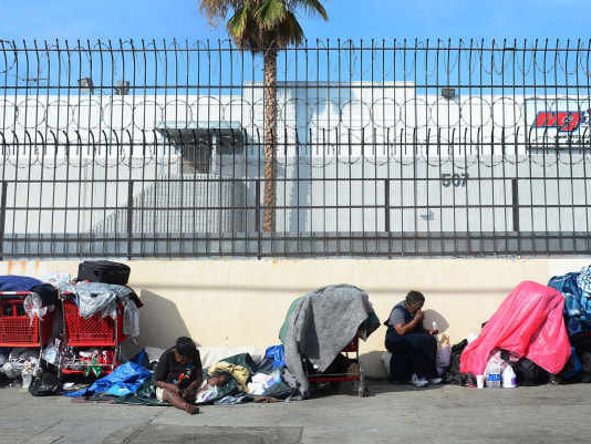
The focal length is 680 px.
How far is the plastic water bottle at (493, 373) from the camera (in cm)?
787.5
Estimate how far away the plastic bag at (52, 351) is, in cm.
802.3
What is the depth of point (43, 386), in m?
7.645
